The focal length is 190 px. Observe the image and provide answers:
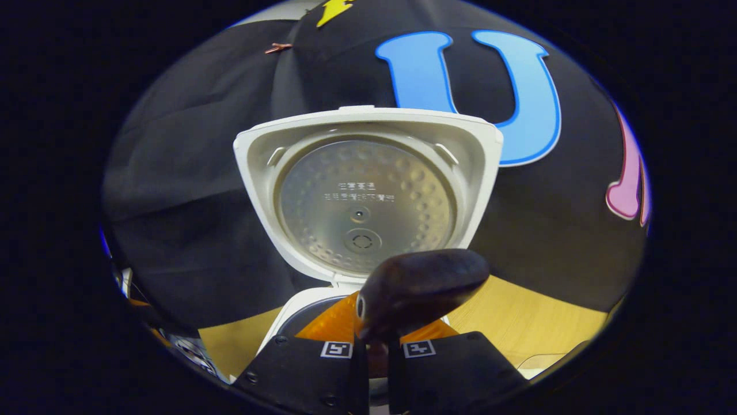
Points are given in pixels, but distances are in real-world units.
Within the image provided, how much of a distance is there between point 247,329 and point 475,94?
2.009 ft

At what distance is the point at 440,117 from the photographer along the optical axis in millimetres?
99

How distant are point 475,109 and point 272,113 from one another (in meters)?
0.438

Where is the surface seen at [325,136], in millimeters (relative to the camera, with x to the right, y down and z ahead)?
(-32, -62, 120)

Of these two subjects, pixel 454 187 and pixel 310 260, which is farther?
pixel 310 260

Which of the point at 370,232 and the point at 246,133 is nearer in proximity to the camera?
the point at 246,133

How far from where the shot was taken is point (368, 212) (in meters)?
0.160

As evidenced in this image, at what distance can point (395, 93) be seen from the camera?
10.51 inches

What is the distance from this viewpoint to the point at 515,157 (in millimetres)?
193

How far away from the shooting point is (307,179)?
0.146 m

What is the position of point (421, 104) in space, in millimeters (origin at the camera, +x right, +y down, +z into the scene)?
(85, -203, 250)

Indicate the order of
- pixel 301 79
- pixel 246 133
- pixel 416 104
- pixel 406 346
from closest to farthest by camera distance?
pixel 406 346 → pixel 246 133 → pixel 416 104 → pixel 301 79

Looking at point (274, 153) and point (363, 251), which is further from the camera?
point (363, 251)

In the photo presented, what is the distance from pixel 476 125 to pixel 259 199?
19.3cm

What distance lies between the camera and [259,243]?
1.614 ft

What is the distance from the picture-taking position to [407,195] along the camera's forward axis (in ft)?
0.479

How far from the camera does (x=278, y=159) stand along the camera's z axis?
137 millimetres

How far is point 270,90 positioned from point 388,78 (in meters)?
0.289

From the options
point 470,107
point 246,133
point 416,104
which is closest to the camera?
point 246,133

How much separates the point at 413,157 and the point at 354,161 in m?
0.043

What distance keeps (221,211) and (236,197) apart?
0.343 feet

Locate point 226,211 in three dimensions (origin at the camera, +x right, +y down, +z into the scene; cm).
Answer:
(-48.3, -0.5, 49.1)

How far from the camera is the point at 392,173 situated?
13.6 cm
